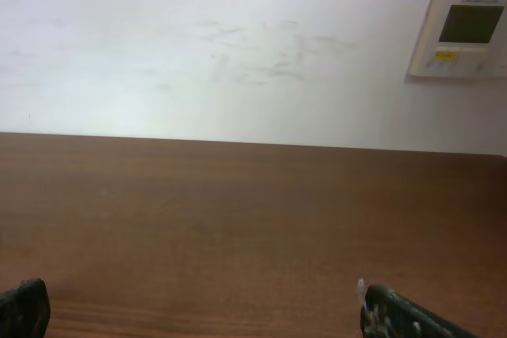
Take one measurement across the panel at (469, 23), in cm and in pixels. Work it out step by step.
Real size ~ 8.0 cm
Edges: (445, 23), (496, 24)
Apparent size = sqrt((496 - 445)**2 + (24 - 23)**2) = 51 px
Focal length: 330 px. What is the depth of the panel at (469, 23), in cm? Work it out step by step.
Distance = focal length * real size / apparent size = 330 * 8.0 / 51 = 51.8 cm
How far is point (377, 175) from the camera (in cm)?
53.3
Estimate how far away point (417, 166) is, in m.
0.570
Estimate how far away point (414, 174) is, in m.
0.542
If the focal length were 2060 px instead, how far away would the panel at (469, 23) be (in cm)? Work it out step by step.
Distance = focal length * real size / apparent size = 2060 * 8.0 / 51 = 323.1 cm
